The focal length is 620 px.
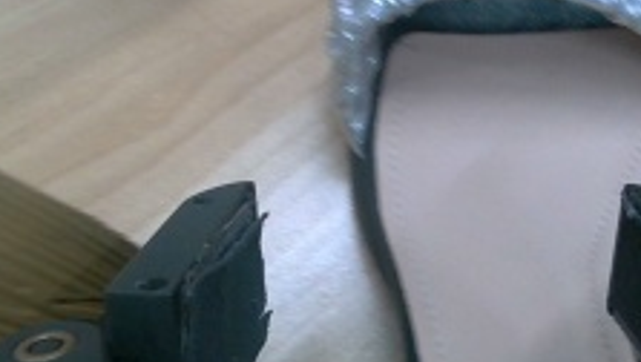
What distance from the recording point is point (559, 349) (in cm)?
11.5

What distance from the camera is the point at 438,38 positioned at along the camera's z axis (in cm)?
17.0

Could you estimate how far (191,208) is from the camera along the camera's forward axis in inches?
3.83

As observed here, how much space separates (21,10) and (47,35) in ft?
0.04

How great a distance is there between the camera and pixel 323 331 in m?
0.15

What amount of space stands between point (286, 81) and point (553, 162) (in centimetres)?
7.6

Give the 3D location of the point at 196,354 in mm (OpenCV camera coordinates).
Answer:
(-15, 22, 78)

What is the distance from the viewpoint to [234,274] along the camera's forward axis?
91mm

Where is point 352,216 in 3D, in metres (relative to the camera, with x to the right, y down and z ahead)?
(0.009, 0.009, 0.162)

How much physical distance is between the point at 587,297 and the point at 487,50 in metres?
0.07

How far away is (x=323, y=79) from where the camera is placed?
17.8 cm

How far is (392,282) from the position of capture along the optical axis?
131 mm

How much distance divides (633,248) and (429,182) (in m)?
0.06

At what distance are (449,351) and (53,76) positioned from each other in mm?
130

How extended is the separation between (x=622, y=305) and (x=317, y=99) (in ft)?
0.33

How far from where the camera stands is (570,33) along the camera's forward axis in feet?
0.55

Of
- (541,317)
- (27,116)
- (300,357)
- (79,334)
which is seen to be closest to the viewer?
(79,334)

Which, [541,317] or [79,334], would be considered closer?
[79,334]

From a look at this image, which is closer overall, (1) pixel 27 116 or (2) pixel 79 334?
(2) pixel 79 334

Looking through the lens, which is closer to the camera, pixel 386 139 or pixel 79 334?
pixel 79 334

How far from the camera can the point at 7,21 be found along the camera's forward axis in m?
0.19

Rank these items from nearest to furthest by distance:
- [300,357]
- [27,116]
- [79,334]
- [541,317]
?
[79,334] < [541,317] < [300,357] < [27,116]

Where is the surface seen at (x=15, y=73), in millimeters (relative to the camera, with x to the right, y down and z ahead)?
(-81, -28, 180)
